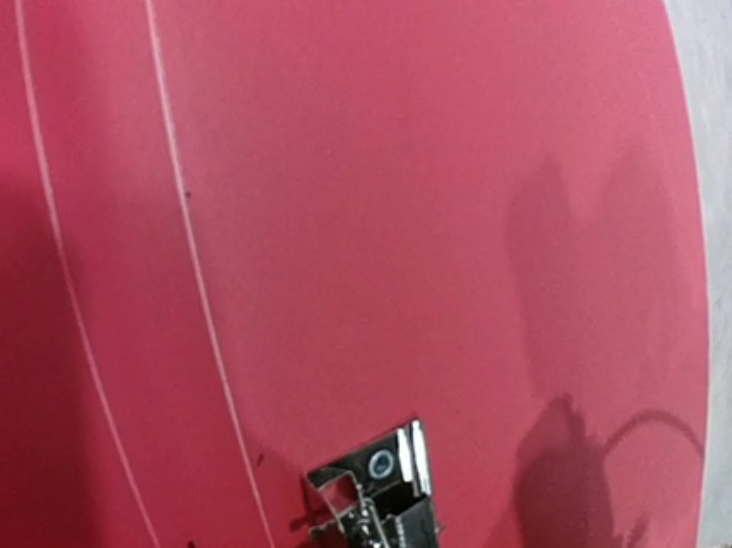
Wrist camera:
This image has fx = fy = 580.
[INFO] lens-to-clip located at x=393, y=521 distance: 104 mm
